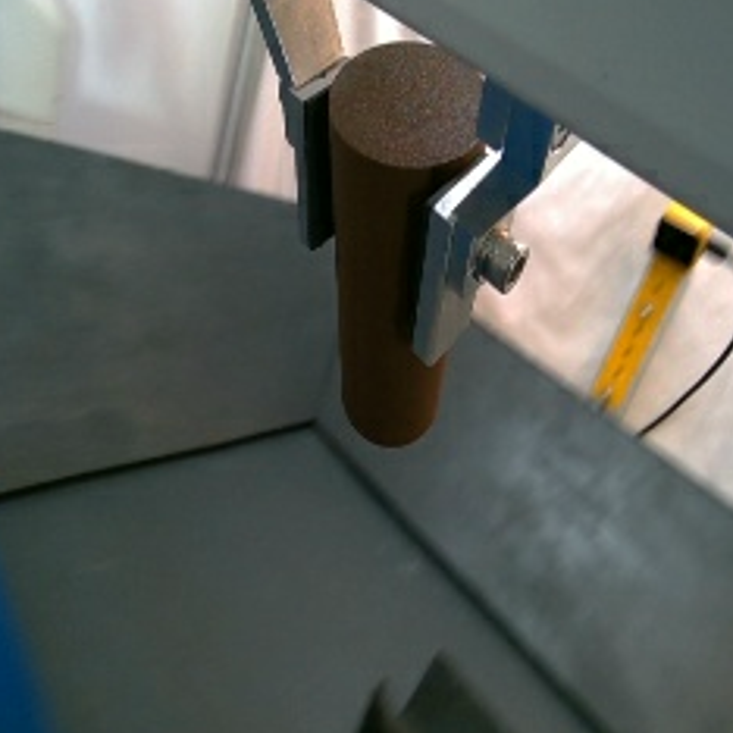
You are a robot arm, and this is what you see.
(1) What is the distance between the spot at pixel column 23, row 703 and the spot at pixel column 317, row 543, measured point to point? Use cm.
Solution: The distance is about 26.0cm.
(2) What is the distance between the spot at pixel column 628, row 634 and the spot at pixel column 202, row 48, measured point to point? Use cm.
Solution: The distance is about 95.7cm.
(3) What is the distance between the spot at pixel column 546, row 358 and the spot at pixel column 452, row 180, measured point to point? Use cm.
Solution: The distance is about 57.3cm.
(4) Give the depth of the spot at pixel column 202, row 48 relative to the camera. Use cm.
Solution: It's about 91.4cm away.
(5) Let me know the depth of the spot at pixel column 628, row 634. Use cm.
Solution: I'd estimate 42.8cm.
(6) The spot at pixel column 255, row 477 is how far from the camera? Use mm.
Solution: 471mm, roughly.
